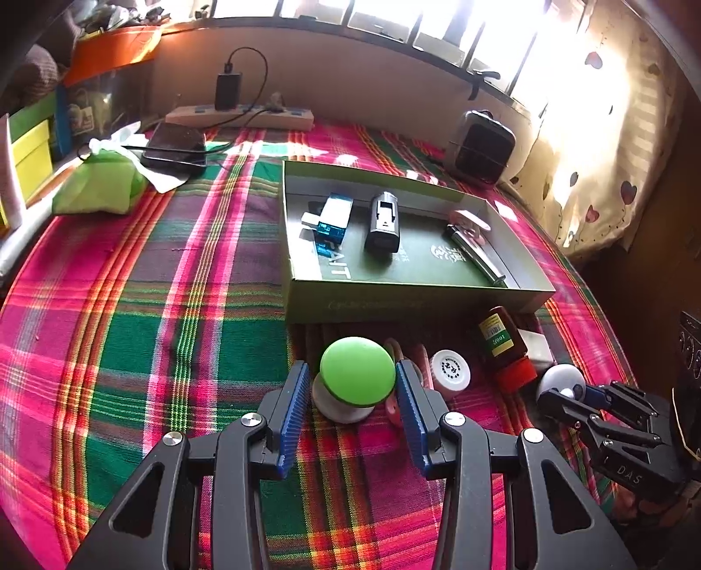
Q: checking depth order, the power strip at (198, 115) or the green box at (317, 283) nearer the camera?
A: the green box
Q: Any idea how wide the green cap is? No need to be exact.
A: roughly 33 millimeters
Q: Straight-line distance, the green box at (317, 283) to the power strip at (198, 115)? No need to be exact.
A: roughly 406 millimeters
